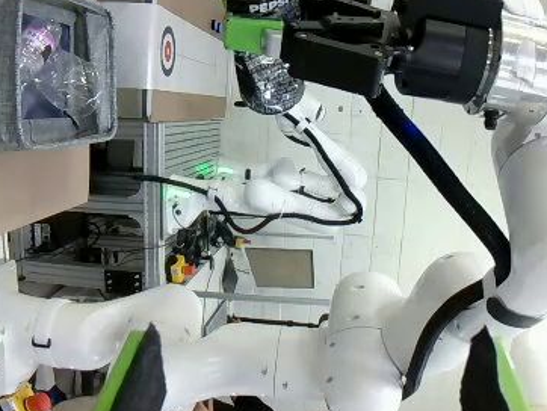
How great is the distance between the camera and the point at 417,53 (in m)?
0.34

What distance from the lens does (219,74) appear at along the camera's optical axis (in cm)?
266.4

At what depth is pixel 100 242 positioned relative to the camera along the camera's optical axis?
246.8 centimetres

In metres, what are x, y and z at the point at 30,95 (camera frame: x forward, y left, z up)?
(0.755, 0.362, 0.163)

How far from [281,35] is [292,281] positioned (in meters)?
2.56

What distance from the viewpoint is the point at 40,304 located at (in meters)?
0.83

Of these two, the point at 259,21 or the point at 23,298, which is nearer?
the point at 259,21

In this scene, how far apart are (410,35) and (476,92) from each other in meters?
0.06

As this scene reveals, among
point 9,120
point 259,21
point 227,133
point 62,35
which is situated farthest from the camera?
point 227,133

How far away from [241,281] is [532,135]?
8.649ft

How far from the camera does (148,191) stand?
1.88 metres

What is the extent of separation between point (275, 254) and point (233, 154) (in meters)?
0.82

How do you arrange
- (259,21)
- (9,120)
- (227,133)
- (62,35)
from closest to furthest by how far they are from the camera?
1. (259,21)
2. (9,120)
3. (62,35)
4. (227,133)

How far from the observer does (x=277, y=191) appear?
2.02 meters

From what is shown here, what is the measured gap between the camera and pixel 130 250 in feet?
7.98

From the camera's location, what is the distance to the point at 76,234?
7.760ft

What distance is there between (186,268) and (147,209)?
305 mm

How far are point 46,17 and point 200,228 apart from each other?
59.70 inches

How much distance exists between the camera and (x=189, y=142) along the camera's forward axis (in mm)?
2259

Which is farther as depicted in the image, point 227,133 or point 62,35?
point 227,133

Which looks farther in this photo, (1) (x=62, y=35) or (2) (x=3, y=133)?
(1) (x=62, y=35)

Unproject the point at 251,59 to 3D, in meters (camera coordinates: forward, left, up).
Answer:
(0.368, 0.015, 0.100)

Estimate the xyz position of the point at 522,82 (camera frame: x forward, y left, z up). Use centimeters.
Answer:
(34.6, -17.1, 8.5)
